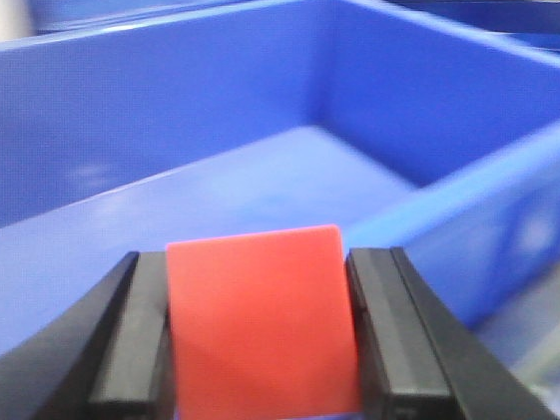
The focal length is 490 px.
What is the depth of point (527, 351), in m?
0.337
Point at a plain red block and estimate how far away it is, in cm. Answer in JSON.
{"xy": [264, 344], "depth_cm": 9.2}
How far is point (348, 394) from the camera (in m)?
0.093
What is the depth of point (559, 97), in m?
0.394
